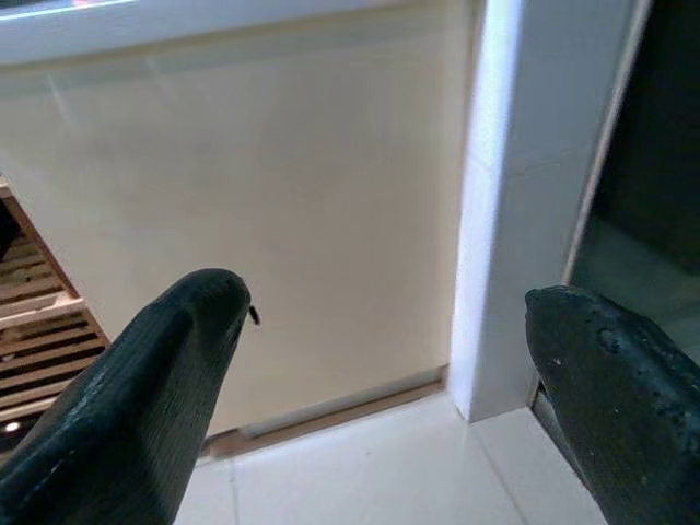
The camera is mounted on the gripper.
Operator: For this image, determine the depth of point (x=400, y=86).
(1) 334mm (2) 139mm (3) 216mm (4) 517mm
Robot: 4
Operator: For this image, determine the depth of point (x=520, y=508).
(1) 413mm (2) 1422mm (3) 767mm
Robot: 3
Operator: For this image, determine the depth of point (x=182, y=446).
(1) 71mm (2) 19mm (3) 139mm (4) 37mm
Robot: 1
Operator: For this image, determine the depth of point (x=501, y=371).
(1) 791mm (2) 440mm
Robot: 1
Operator: For this image, determine the depth of point (x=439, y=347).
(1) 1451mm (2) 829mm
Robot: 2
